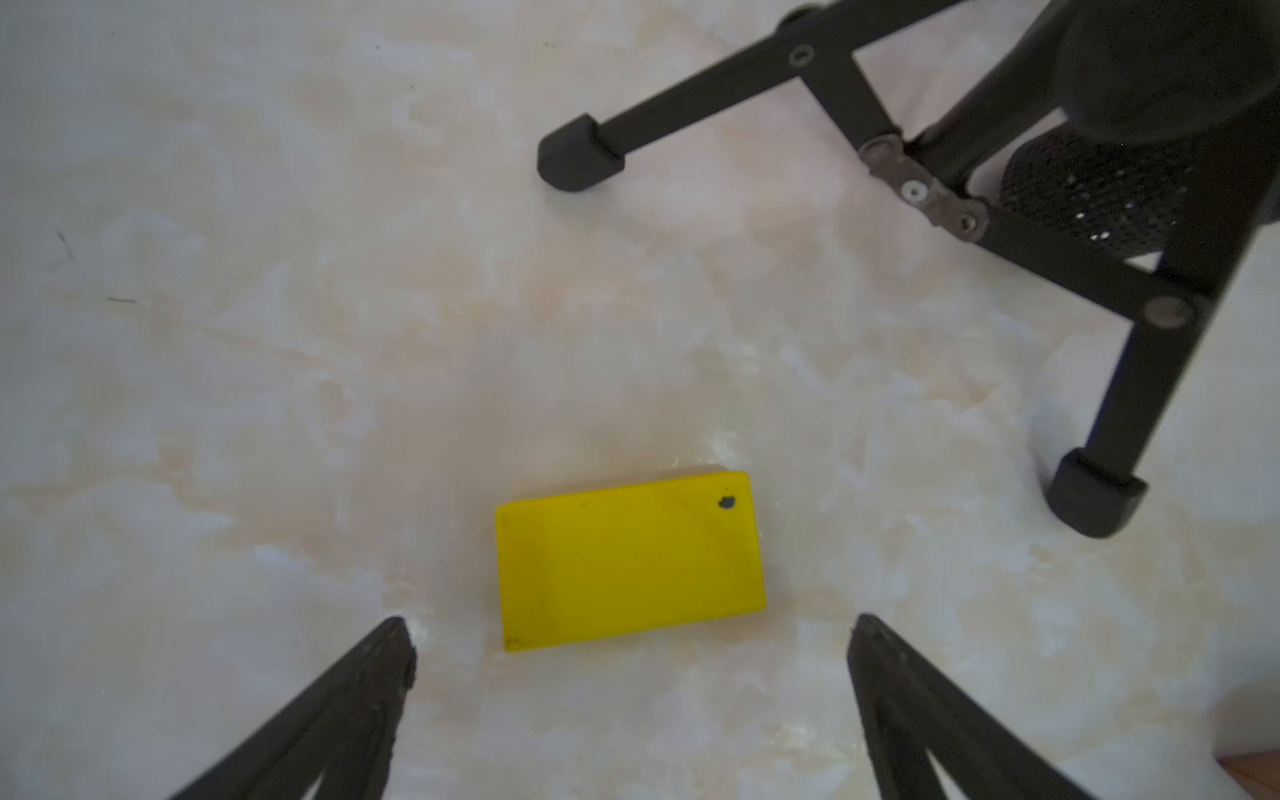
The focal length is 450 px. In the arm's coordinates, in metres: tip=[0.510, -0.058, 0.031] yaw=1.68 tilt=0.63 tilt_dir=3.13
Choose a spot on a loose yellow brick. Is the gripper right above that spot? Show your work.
Loose yellow brick: at (631, 561)
Where the gripper would land: (632, 633)
Error right in the image ≈ 0.000 m
Error up in the image ≈ 0.015 m
Image right, in the arm's axes = (cos(yaw), sin(yaw)) = (cos(1.68), sin(1.68)) = (-0.109, 0.994)
Image up, in the arm's axes = (-sin(yaw), cos(yaw)) = (-0.994, -0.109)
Move = error right · image right + error up · image up = 0.000 · (-0.109, 0.994) + 0.015 · (-0.994, -0.109) = (-0.015, -0.002) m
Target = tip + move = (0.510, -0.058) + (-0.015, -0.002) = (0.495, -0.060) m
Distance to move = √((-0.015)² + (-0.002)²) = 0.015 m
Lined up (within 0.02 m)? 0.015 < 0.02, so yes
